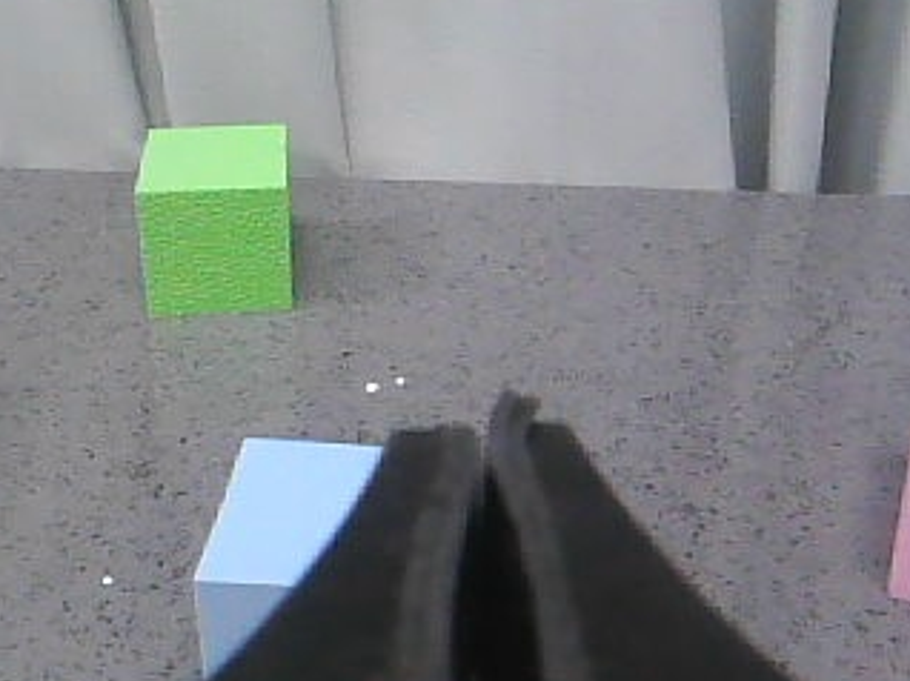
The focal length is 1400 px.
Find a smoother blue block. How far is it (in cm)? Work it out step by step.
Position in the image: (293, 490)
Edges: (203, 667), (316, 441)
Size in pixels = √((316 - 203)² + (667 - 441)²) = 253 px
Real size ≈ 7.0 cm
Depth = focal length × real size / size in pixels = 1400 × 7.0 / 253 = 38.7 cm
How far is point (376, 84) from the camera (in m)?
0.704
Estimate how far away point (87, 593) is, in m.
0.452
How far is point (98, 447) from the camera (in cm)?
51.9
